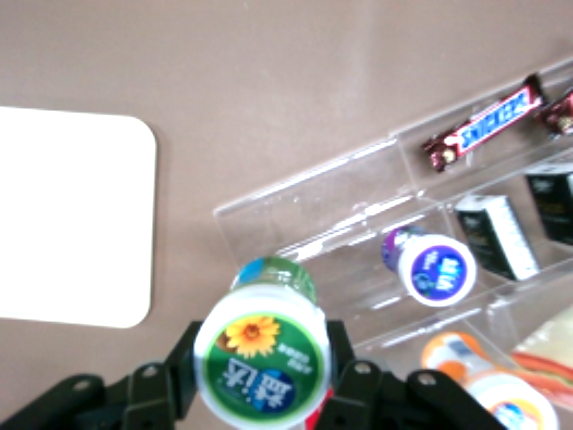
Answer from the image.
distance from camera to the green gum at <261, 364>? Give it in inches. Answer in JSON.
{"result_in": 5.2}

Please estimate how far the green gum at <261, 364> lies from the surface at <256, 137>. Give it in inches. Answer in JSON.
{"result_in": 13.1}

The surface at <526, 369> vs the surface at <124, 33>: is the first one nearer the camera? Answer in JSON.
{"result": true}

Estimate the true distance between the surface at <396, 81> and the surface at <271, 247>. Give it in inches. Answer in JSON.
{"result_in": 10.0}

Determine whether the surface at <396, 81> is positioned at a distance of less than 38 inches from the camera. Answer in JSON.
{"result": true}

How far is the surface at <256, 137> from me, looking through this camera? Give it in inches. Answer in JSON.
{"result_in": 16.7}

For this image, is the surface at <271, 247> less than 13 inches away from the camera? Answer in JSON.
{"result": false}

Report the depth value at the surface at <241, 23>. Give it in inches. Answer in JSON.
{"result_in": 16.3}

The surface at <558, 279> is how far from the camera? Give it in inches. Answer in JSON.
{"result_in": 14.9}

